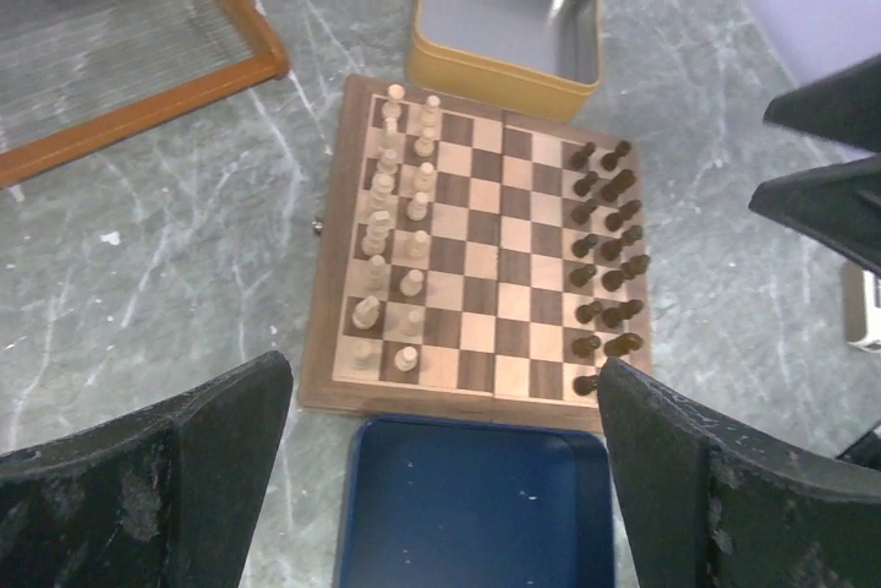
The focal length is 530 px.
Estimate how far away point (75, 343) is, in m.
0.362
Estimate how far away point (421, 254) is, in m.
0.422
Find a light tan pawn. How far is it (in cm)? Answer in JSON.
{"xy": [427, 137], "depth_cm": 44.5}
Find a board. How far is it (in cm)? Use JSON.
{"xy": [498, 368], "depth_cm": 41.6}
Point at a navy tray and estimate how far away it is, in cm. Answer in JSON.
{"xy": [477, 511], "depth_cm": 40.1}
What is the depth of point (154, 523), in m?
0.084
